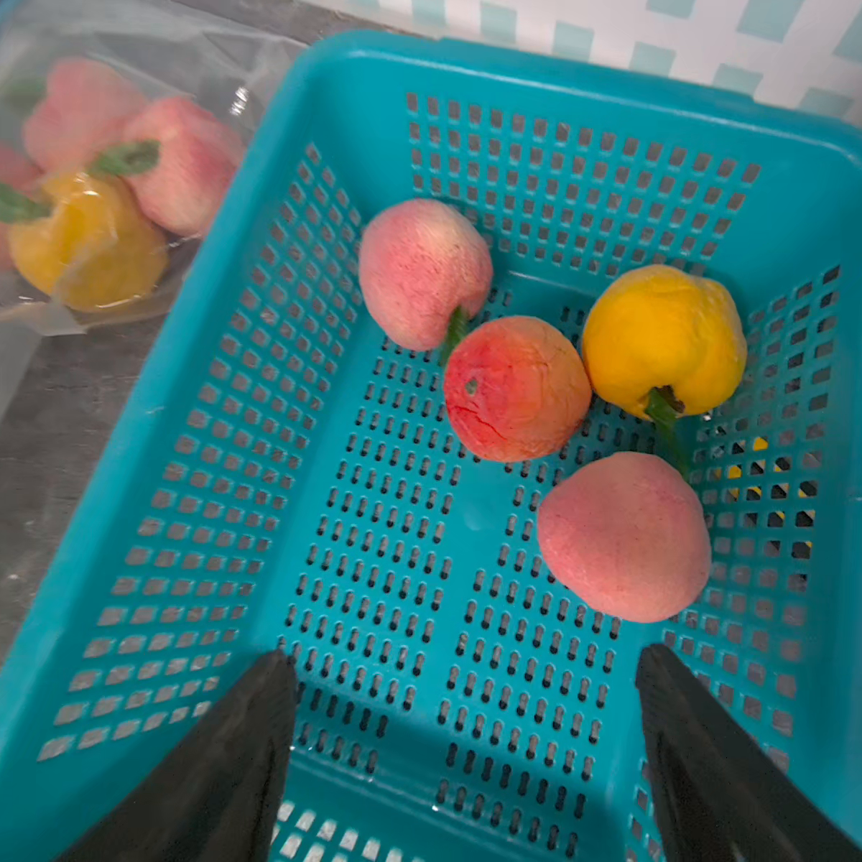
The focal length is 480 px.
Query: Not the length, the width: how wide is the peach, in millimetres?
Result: Close to 66 millimeters.
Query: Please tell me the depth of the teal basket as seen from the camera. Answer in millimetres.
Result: Depth: 214 millimeters.
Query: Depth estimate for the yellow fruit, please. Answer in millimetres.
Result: 216 millimeters, roughly.
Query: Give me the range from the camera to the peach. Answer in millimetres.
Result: I'd estimate 193 millimeters.
